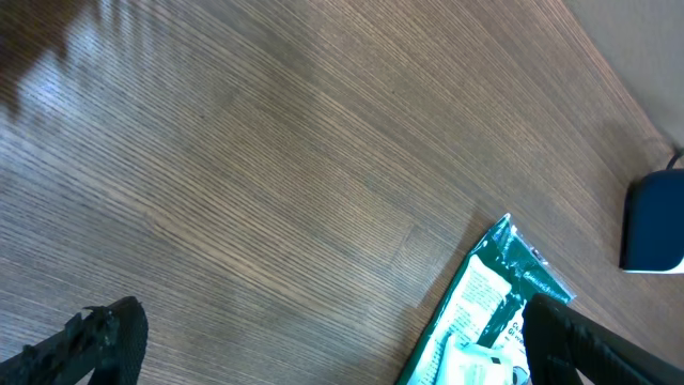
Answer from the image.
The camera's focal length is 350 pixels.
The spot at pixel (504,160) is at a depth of 318 mm.
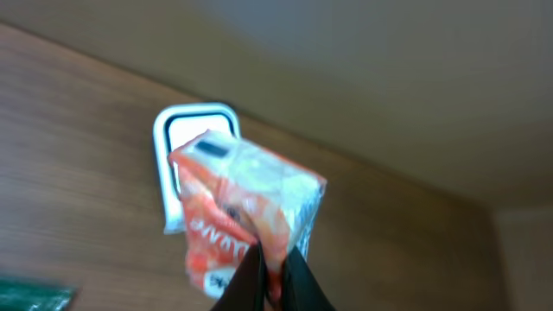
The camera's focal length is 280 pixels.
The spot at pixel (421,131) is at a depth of 402 mm.
